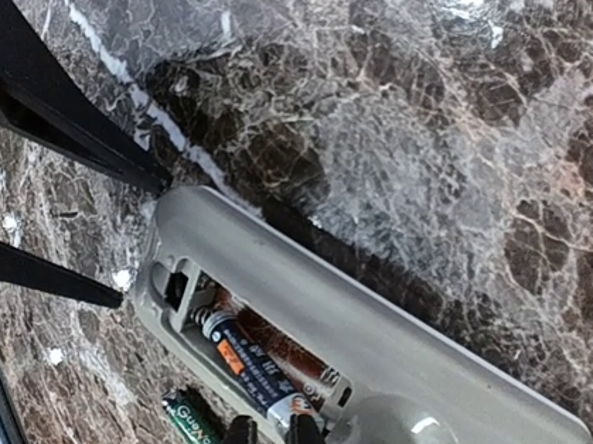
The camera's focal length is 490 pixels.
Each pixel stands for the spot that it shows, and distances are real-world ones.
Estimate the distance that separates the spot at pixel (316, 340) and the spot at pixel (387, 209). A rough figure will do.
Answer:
The distance is about 4 centimetres.
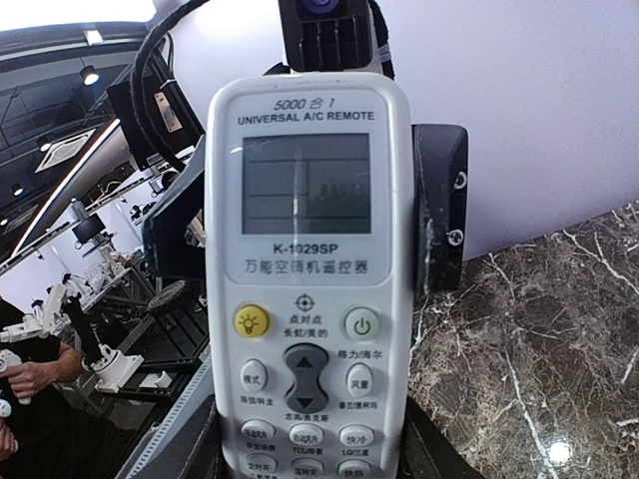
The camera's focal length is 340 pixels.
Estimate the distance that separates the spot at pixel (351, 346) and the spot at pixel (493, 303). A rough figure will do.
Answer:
The distance is about 52 centimetres.
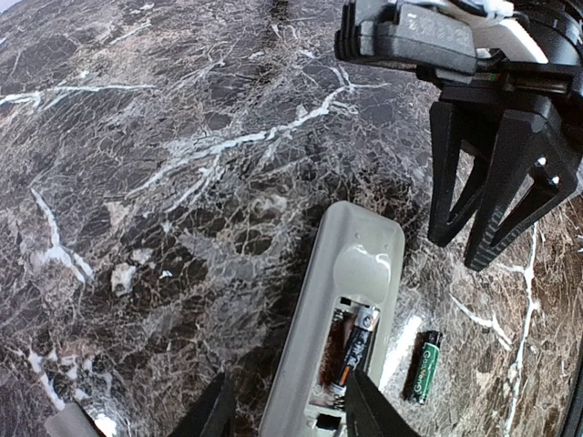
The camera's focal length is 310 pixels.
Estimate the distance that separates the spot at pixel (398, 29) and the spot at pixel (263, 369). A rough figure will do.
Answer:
The distance is about 15 centimetres.
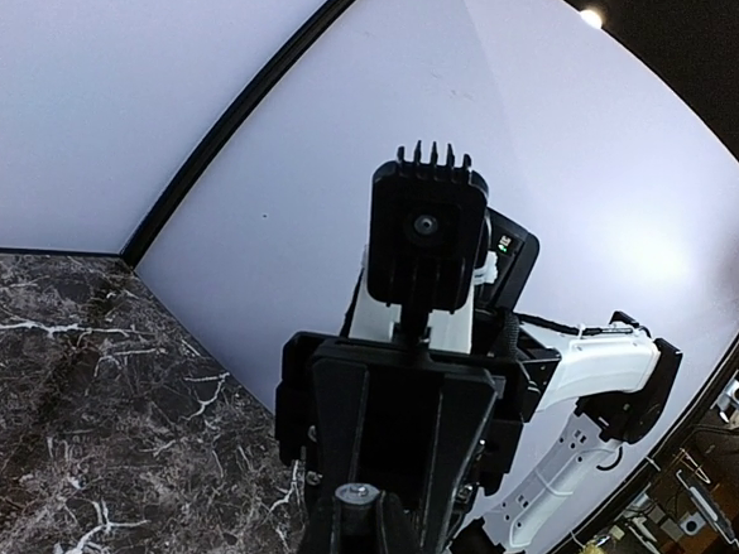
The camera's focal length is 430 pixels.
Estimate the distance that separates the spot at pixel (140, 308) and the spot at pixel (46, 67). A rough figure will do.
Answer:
The distance is about 40 centimetres.
